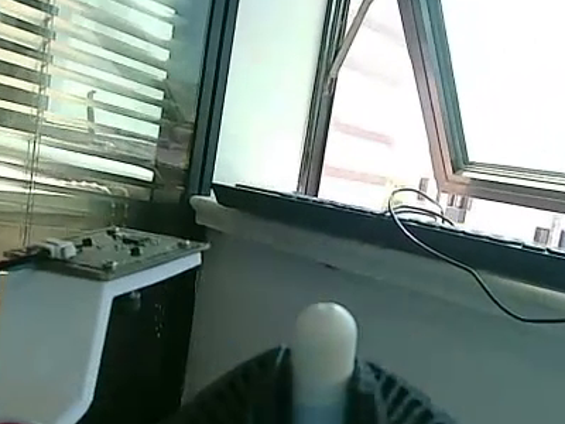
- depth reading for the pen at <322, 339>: 121 millimeters
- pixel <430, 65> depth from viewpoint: 1023 millimeters
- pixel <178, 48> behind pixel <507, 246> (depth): 318 millimeters
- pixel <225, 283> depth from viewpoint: 766 millimeters
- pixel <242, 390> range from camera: 114 millimeters
